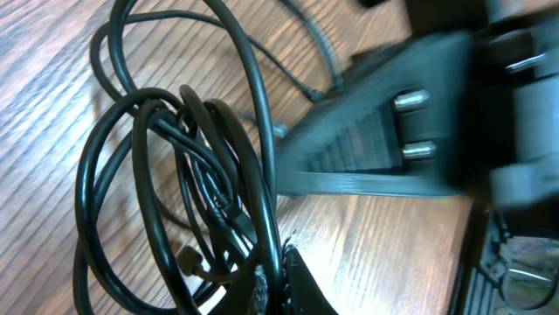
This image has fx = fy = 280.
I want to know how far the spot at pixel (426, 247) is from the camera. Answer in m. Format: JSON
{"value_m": 0.347}
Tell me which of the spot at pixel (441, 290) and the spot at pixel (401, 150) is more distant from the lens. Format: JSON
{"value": "spot at pixel (441, 290)"}
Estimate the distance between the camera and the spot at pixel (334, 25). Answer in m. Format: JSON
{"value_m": 0.323}
